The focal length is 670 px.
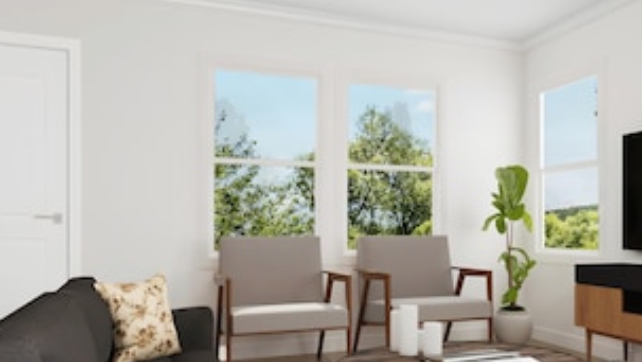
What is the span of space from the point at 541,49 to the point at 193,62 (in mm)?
2816

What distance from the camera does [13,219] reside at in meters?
4.71

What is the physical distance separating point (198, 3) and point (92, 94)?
982mm

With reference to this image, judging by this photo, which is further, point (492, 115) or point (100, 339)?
point (492, 115)

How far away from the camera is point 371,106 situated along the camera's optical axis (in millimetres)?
5532

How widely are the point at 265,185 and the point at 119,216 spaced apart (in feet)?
3.44

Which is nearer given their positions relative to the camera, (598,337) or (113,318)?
(113,318)

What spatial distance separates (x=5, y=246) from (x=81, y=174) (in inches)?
25.5

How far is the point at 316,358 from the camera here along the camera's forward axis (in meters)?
4.90

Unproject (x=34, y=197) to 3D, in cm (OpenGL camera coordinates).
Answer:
(-183, -13, -476)

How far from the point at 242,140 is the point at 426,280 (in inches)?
68.7

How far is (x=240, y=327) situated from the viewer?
4.09 metres

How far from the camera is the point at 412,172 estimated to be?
5600 millimetres

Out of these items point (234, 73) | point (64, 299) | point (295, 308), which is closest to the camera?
point (64, 299)

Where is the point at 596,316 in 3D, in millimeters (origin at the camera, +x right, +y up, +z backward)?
(1742, -856, -3982)

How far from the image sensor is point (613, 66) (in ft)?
15.2

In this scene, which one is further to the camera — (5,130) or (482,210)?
(482,210)

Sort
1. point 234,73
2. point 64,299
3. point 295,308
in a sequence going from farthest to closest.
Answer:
point 234,73, point 295,308, point 64,299

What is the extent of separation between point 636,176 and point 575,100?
1120mm

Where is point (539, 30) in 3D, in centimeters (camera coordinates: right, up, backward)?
(182, 125, -545)

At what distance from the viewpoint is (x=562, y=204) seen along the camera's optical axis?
526 cm

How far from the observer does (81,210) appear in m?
4.80

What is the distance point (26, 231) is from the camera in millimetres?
4728
